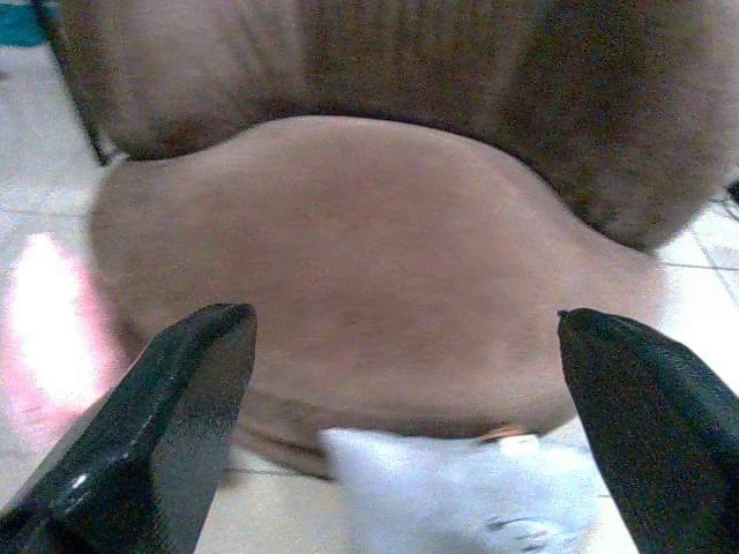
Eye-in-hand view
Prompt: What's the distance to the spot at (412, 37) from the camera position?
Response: 71.0cm

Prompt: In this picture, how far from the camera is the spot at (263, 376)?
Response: 47.3cm

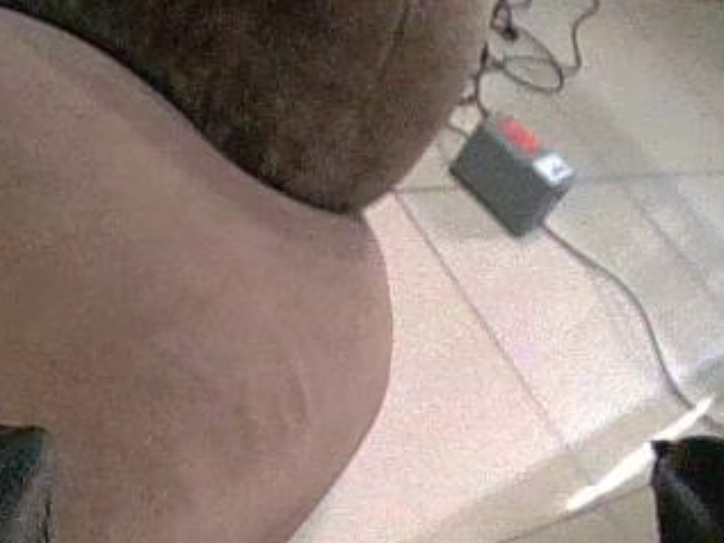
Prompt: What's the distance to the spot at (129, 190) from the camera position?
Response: 60.4cm

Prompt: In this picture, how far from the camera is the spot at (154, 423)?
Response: 49.2cm

